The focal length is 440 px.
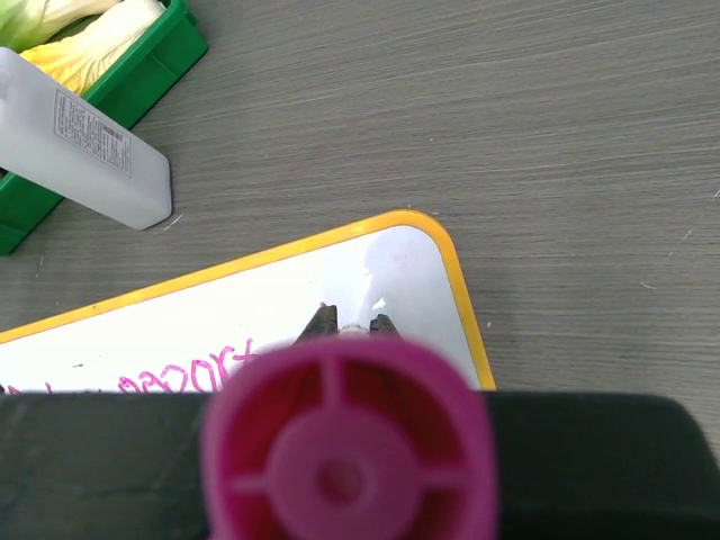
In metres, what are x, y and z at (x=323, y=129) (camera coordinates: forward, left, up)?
(0.386, 0.034, 0.122)

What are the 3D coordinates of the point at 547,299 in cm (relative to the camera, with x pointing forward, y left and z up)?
(27.8, -11.7, -1.9)

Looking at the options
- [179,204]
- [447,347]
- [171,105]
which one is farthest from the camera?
[171,105]

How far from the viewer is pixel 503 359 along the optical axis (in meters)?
0.277

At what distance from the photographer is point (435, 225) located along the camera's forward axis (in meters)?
0.169

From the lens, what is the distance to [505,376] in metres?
0.274

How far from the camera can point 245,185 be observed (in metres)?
0.400

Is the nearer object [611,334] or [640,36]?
[611,334]

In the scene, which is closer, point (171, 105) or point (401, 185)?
point (401, 185)

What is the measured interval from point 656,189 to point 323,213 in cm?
23.3

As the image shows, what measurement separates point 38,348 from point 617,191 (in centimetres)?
35.1

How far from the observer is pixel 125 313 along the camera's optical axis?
0.213m

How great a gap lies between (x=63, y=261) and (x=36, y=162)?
181mm

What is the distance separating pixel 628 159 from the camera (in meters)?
0.284

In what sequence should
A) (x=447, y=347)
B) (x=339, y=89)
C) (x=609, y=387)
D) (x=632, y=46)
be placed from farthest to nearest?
(x=339, y=89)
(x=632, y=46)
(x=609, y=387)
(x=447, y=347)

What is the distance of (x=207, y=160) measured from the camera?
0.429 metres

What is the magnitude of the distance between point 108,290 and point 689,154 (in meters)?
0.487

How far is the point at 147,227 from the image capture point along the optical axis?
1.401 feet

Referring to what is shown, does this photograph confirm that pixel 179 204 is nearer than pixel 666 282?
No

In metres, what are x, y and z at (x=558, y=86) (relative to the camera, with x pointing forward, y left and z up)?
(0.316, -0.143, 0.133)

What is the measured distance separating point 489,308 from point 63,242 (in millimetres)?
454

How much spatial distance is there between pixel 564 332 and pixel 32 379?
306 mm

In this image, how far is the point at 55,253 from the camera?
1.561 ft
